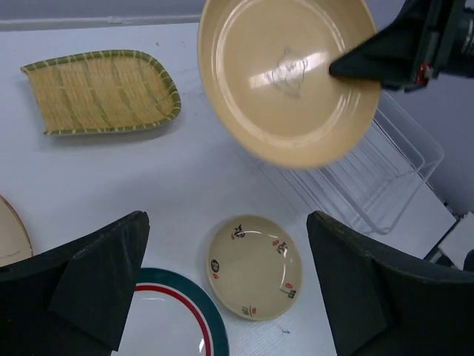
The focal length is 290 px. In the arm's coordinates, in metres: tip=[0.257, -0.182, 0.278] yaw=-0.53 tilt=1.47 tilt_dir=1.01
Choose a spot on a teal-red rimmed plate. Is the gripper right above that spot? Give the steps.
Teal-red rimmed plate: at (170, 323)
Spot straight below the gripper: (162, 304)
Gap right in the image ≈ 0.013 m
Gap up in the image ≈ -0.020 m
Image right, in the arm's axes = (cos(yaw), sin(yaw)) = (cos(-0.53), sin(-0.53)) = (0.863, -0.506)
Image up, in the arm's axes = (-sin(yaw), cos(yaw)) = (0.506, 0.863)
Move = gap right × image right + gap up × image up = 0.013 × (0.863, -0.506) + (-0.020) × (0.506, 0.863) = (0.001, -0.024) m
Goal = tip + move = (0.257, -0.182) + (0.001, -0.024) = (0.258, -0.206) m
Length of the move = √(0.001² + (-0.024)²) = 0.024 m
Lined up (within 0.02 m)? 0.024 ≥ 0.02, so no
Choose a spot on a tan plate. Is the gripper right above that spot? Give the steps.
Tan plate: at (289, 74)
Spot straight below the gripper: (162, 304)
Gap right in the image ≈ 0.071 m
Gap up in the image ≈ 0.185 m
Image right, in the arm's axes = (cos(yaw), sin(yaw)) = (cos(-0.53), sin(-0.53)) = (0.863, -0.506)
Image up, in the arm's axes = (-sin(yaw), cos(yaw)) = (0.506, 0.863)
Move = gap right × image right + gap up × image up = 0.071 × (0.863, -0.506) + 0.185 × (0.506, 0.863) = (0.155, 0.124) m
Goal = tip + move = (0.257, -0.182) + (0.155, 0.124) = (0.412, -0.058) m
Length of the move = √(0.155² + 0.124²) = 0.198 m
Lined up (within 0.02 m)? 0.198 ≥ 0.02, so no
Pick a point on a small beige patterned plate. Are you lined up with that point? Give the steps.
Small beige patterned plate: at (255, 267)
Spot straight below the gripper: (162, 304)
Gap right in the image ≈ 0.129 m
Gap up in the image ≈ 0.061 m
Image right, in the arm's axes = (cos(yaw), sin(yaw)) = (cos(-0.53), sin(-0.53)) = (0.863, -0.506)
Image up, in the arm's axes = (-sin(yaw), cos(yaw)) = (0.506, 0.863)
Move = gap right × image right + gap up × image up = 0.129 × (0.863, -0.506) + 0.061 × (0.506, 0.863) = (0.142, -0.013) m
Goal = tip + move = (0.257, -0.182) + (0.142, -0.013) = (0.399, -0.195) m
Length of the move = √(0.142² + (-0.013)²) = 0.143 m
Lined up (within 0.02 m)? 0.143 ≥ 0.02, so no
